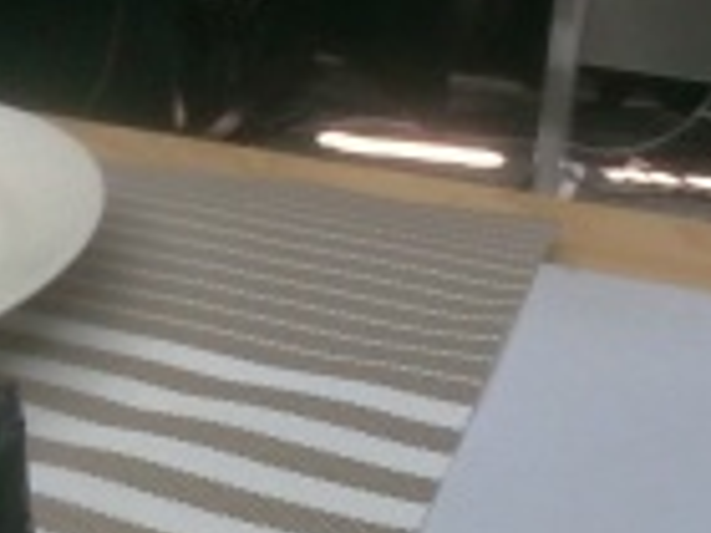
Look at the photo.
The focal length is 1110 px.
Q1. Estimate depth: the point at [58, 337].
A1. The point at [58, 337] is at a depth of 0.355 m.

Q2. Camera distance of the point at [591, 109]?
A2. The point at [591, 109] lies at roughly 2.134 m from the camera.

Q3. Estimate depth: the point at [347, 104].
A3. The image puts the point at [347, 104] at a depth of 2.149 m.

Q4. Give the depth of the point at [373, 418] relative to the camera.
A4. Seen from the camera, the point at [373, 418] lies at a depth of 0.320 m.

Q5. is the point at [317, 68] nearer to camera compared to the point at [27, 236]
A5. No

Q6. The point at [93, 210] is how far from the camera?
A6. Seen from the camera, the point at [93, 210] lies at a depth of 0.359 m.

